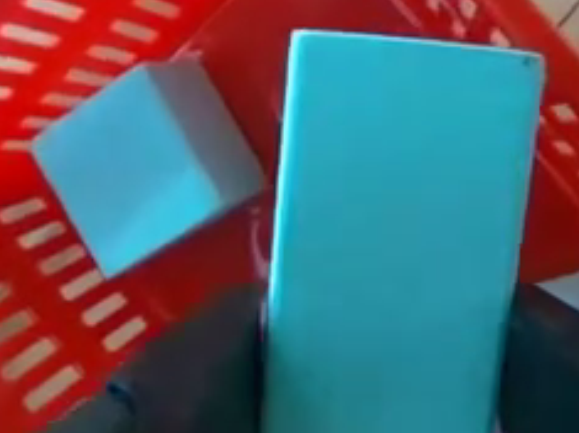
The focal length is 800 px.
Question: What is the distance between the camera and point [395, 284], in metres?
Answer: The depth is 0.091 metres.

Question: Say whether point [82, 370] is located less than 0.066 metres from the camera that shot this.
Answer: No.

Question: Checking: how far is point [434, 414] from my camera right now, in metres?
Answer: 0.094 metres or so.

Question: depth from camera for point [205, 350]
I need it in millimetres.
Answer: Around 83 millimetres.

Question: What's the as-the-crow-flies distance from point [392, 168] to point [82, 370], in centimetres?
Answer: Just about 9.2 centimetres.

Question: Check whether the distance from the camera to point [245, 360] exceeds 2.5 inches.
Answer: Yes.

